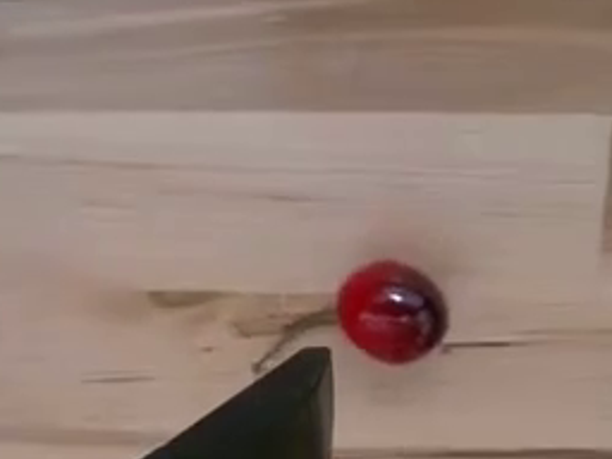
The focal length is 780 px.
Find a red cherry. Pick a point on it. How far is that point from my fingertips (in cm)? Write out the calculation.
Where the fingertips would meet: at (493, 378), depth ≈ 10.9 cm
Red cherry: at (390, 307), depth ≈ 16.4 cm
Forward = object depth - fingertip depth = 16.4 - 10.9 = 5.5 cm
Right of the fingertips ≈ -1.6 cm
Down from the fingertips ≈ -0.6 cm
Straight-line distance = √(forward² + right² + down²) = √(5.5² + (-1.6)² + (-0.6)²) = 5.8 cm
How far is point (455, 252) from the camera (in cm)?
17.6
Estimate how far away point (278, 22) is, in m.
0.16
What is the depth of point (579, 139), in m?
0.16
